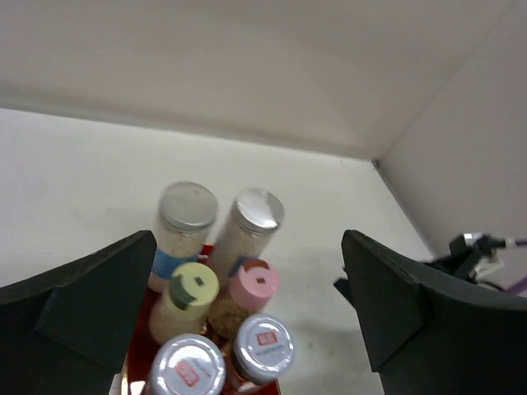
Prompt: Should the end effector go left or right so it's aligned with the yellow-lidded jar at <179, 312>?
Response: Left, judging by the image.

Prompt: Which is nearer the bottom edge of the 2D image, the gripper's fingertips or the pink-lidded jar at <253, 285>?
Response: The pink-lidded jar at <253, 285> is nearer the bottom of the 2D image than the gripper's fingertips.

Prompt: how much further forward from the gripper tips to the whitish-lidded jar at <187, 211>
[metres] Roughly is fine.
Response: Roughly 0.11 m ahead of the tips.

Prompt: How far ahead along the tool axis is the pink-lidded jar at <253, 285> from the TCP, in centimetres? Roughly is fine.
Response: 6 cm ahead.

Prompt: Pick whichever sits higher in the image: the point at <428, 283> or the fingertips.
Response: The fingertips are higher in the image.

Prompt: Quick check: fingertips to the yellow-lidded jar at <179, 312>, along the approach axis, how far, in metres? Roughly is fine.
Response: About 0.03 m along the axis.

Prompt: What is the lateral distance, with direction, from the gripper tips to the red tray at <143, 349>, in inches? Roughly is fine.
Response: Maybe 5 in to the left.

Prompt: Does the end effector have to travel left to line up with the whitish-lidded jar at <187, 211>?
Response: yes

